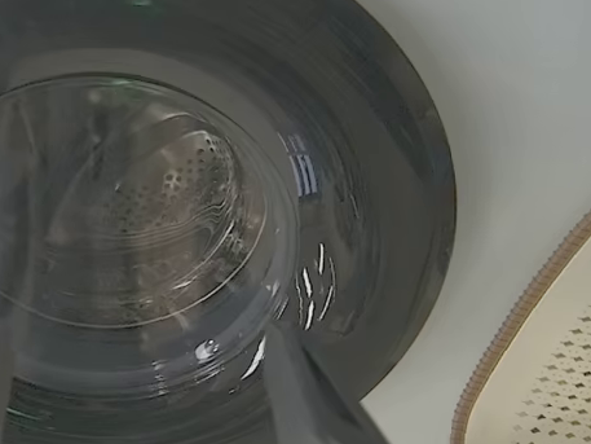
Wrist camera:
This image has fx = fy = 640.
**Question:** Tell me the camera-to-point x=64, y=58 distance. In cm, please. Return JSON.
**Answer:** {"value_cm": 35.4}

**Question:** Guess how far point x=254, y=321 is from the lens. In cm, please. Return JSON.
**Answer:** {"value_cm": 51.7}

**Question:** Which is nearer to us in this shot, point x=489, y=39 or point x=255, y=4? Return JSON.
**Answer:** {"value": "point x=255, y=4"}

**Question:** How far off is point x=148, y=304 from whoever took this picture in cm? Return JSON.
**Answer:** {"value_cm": 51.1}

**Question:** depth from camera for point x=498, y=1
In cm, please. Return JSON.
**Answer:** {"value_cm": 40.3}

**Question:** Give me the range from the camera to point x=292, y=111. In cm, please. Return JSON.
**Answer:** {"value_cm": 39.2}

